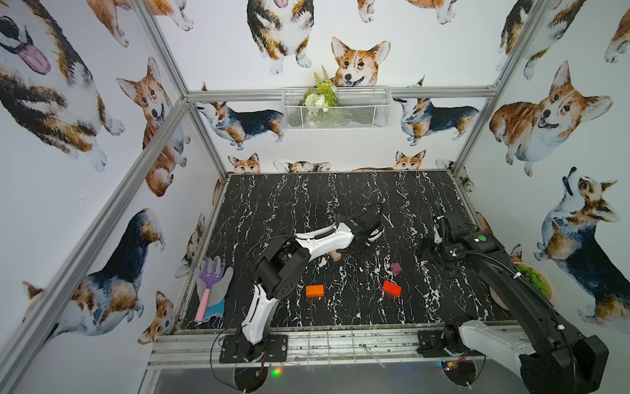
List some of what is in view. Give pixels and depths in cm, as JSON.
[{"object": "orange block", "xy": [312, 291], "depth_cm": 85.1}]
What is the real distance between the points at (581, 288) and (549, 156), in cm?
38.7
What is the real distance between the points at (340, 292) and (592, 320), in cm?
68.4
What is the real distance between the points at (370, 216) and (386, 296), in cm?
30.2
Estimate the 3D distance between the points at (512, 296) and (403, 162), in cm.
86.7
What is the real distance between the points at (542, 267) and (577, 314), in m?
0.148
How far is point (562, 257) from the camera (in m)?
0.719
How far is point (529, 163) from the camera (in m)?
0.838
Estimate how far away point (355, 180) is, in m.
1.216
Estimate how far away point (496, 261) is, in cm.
48.6
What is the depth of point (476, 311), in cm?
82.4
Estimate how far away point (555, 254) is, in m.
0.746
